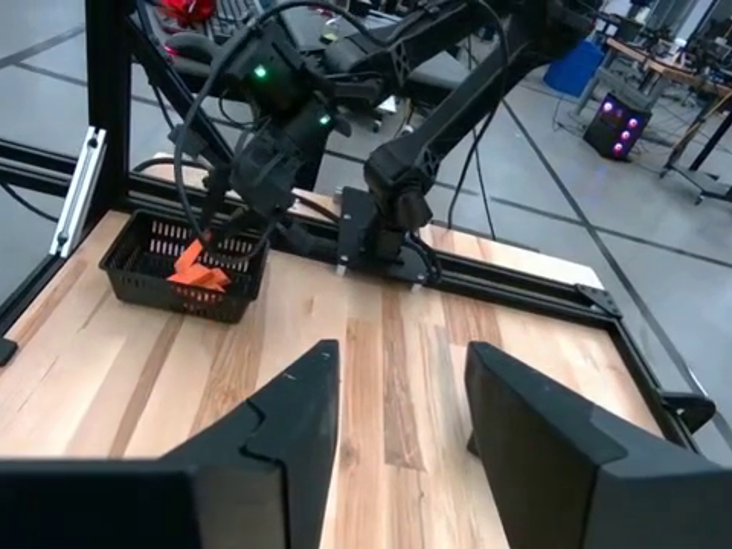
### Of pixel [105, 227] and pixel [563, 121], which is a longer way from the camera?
pixel [563, 121]

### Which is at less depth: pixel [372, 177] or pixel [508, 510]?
pixel [508, 510]

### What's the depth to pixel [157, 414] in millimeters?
approximately 426 mm

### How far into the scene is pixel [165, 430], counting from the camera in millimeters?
approximately 417 mm

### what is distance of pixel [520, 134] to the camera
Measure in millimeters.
approximately 4570 mm

